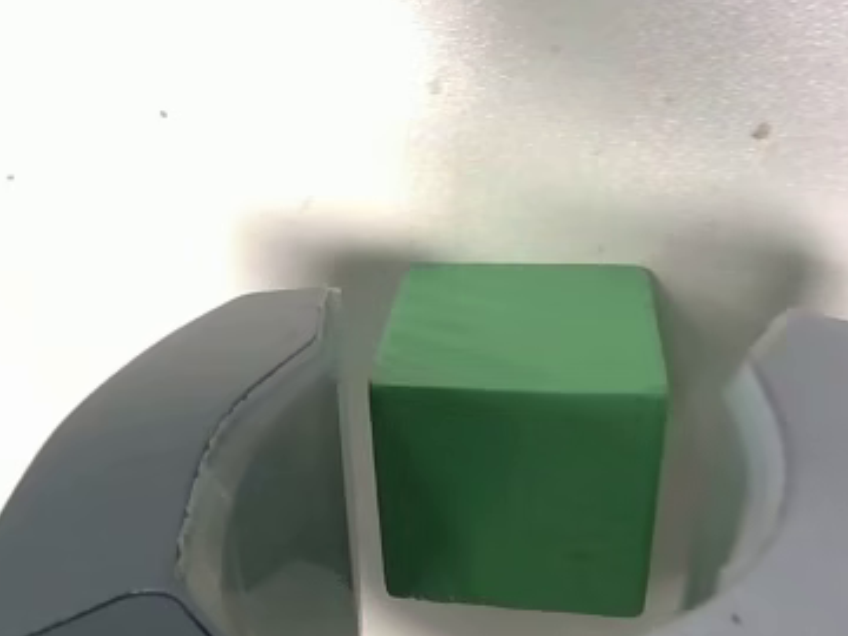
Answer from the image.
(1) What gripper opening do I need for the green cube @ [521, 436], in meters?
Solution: 0.040 m.
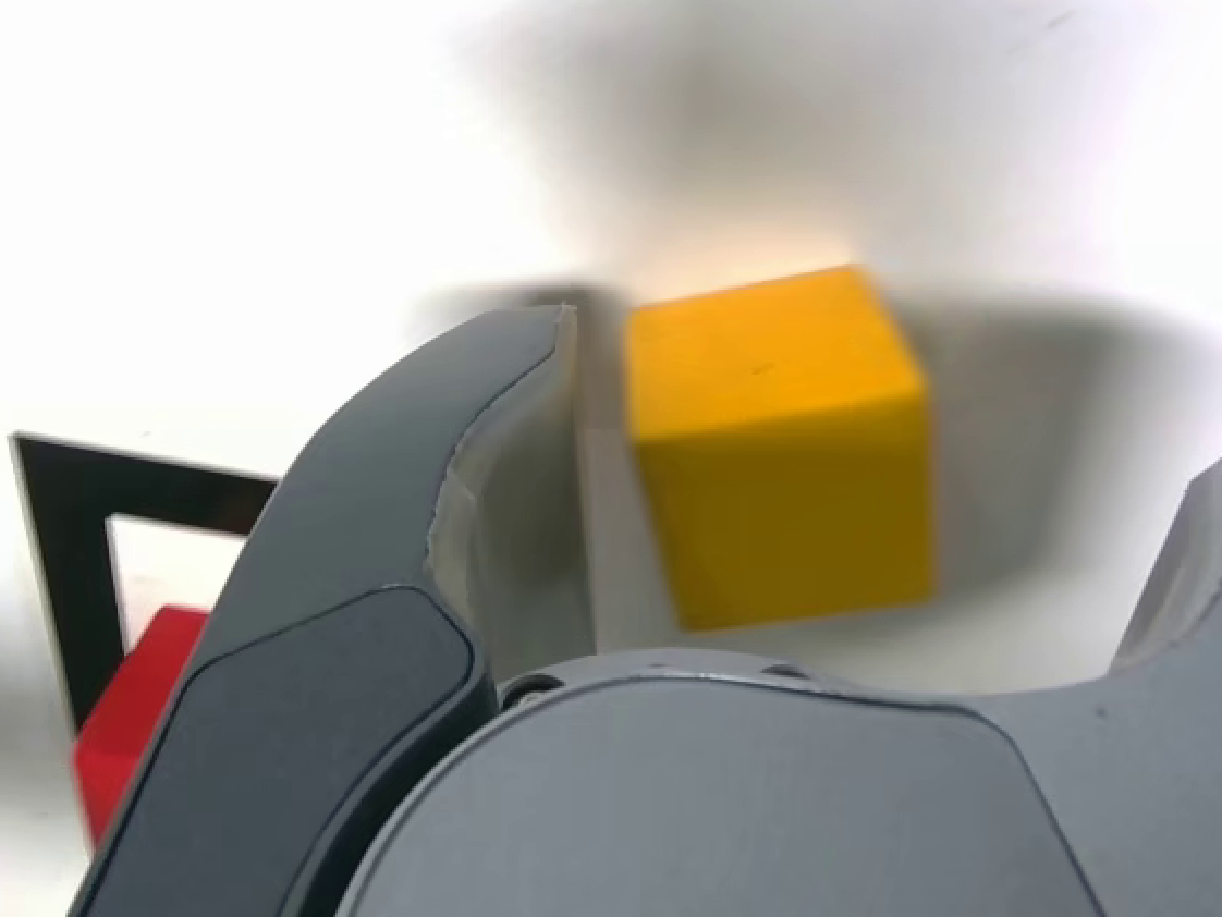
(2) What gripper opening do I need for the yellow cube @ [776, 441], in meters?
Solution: 0.039 m.
